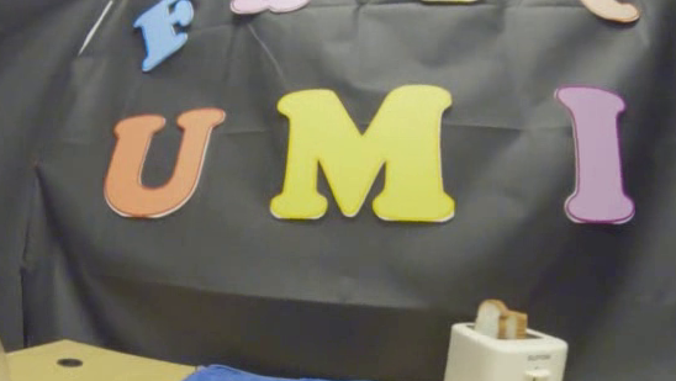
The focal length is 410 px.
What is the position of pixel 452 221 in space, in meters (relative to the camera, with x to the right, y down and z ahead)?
(0.205, 0.058, 0.692)

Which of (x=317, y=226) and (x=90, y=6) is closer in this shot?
(x=317, y=226)

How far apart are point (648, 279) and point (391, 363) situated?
0.52 meters

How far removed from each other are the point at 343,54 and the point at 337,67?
1.63 inches

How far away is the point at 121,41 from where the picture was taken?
104.6 centimetres

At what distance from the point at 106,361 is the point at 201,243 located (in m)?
0.36

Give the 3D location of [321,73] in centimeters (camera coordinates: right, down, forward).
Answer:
(-3.4, -29.7, 84.8)

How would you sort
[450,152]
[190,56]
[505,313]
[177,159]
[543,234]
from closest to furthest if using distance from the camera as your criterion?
[505,313] < [543,234] < [450,152] < [177,159] < [190,56]

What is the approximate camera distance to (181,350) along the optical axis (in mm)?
721

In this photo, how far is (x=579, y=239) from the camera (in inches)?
24.09

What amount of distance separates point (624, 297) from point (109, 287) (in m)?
1.07

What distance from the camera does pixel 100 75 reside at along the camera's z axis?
3.242 feet

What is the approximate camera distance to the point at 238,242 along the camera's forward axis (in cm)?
76.0

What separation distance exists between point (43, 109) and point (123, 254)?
58.8cm

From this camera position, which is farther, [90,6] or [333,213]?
[90,6]

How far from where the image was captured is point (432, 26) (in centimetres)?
82.4

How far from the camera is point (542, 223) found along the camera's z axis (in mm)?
638

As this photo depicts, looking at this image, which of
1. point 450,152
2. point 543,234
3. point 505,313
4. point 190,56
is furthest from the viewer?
point 190,56

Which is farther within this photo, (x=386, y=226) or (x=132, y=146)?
(x=132, y=146)

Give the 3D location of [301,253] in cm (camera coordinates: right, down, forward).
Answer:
(-6.8, 13.3, 73.4)

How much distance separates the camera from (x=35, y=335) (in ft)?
2.37

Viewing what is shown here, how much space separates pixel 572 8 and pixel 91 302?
4.528 ft

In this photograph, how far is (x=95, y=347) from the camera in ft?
2.42
